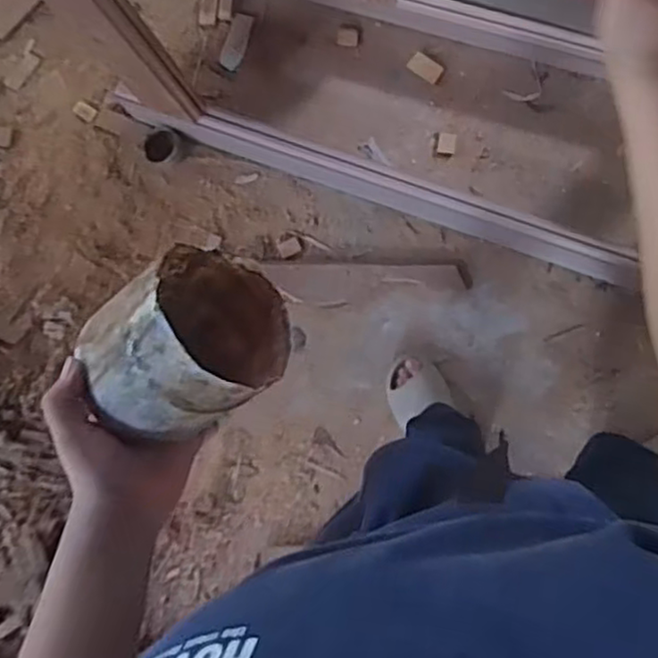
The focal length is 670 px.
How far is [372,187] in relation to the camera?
1431 millimetres

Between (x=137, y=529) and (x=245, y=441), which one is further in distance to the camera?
(x=245, y=441)

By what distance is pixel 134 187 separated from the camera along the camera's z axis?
1.524 meters

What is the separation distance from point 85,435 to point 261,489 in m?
1.016

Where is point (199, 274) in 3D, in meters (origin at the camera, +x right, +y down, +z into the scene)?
(-0.099, -0.048, 0.573)

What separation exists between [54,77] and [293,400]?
89.2cm

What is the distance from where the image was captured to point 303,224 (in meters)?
1.463

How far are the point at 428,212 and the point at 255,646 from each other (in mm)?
1235

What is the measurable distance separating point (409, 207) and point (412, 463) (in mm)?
946

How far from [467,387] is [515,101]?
2.027 ft

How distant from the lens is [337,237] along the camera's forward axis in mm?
1446

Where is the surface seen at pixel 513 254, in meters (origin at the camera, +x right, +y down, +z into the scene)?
(0.386, -0.155, 1.358)

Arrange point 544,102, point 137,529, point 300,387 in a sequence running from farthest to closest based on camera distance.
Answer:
point 300,387 > point 544,102 > point 137,529

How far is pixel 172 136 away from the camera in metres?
1.511

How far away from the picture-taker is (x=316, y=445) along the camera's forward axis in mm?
1475

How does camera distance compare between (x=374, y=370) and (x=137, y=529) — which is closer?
(x=137, y=529)

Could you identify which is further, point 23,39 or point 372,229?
point 23,39

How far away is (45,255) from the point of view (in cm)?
157.7

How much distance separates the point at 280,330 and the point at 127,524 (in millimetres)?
157

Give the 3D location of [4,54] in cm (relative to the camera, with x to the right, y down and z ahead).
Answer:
(-72.4, -63.5, 161.4)

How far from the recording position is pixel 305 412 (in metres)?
1.478

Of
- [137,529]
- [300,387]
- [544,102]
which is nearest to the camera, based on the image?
[137,529]

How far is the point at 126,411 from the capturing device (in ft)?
1.641
